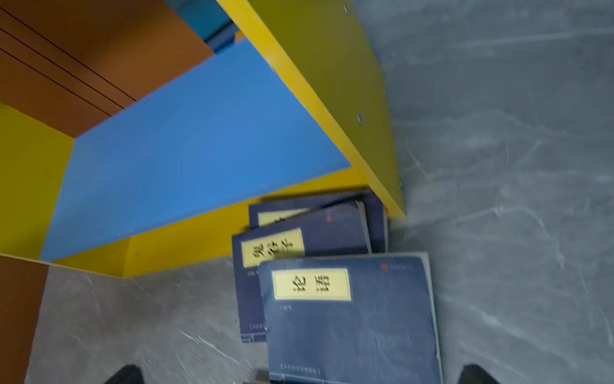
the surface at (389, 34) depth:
48.0 cm
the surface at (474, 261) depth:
32.5 cm
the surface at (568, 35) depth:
35.6 cm
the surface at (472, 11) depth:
42.4 cm
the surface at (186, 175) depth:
36.3 cm
